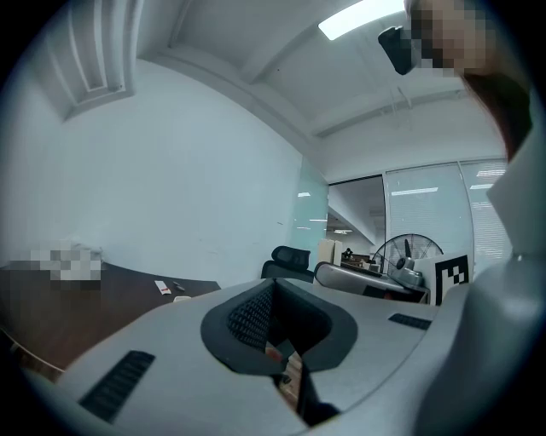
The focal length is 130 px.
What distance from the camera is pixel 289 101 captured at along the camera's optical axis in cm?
207.2

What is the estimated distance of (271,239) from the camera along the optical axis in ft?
4.915

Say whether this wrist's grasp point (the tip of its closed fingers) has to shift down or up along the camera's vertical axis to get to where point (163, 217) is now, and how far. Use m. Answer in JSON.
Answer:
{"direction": "up", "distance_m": 0.054}

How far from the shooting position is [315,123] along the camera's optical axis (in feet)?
8.086

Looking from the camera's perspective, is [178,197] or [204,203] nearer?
[178,197]

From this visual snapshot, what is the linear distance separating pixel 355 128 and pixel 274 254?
3.237 m

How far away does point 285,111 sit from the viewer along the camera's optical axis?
2042mm

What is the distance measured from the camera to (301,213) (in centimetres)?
186.0

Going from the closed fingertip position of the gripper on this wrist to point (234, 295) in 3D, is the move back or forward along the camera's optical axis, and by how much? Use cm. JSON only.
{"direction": "back", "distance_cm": 3.1}

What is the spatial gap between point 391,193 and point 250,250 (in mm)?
2164

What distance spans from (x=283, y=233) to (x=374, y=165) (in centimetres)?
206.8

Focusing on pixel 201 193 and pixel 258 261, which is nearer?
pixel 201 193

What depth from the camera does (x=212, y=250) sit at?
3.430ft

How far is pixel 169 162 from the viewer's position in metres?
0.826

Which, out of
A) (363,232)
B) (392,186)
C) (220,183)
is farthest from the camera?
(363,232)

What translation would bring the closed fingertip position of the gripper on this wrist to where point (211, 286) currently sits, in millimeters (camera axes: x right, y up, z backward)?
(-523, -504, -795)

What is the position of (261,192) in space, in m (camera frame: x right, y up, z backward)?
(-0.154, 0.290, -1.431)

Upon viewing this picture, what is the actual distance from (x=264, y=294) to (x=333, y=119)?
3.179 metres

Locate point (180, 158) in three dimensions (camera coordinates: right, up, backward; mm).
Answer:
(-793, 495, -884)

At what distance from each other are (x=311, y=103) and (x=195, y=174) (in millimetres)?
2631

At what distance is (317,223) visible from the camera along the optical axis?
2121 mm

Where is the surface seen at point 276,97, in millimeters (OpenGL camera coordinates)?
(31, 2260, -1897)

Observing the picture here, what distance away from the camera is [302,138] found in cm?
249.7

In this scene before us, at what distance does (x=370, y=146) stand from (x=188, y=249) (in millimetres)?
3256

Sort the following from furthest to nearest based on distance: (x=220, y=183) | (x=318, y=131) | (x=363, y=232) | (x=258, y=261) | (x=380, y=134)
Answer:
(x=363, y=232), (x=318, y=131), (x=380, y=134), (x=258, y=261), (x=220, y=183)

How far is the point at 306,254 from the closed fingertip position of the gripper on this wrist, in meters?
1.010

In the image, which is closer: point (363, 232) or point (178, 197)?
point (178, 197)
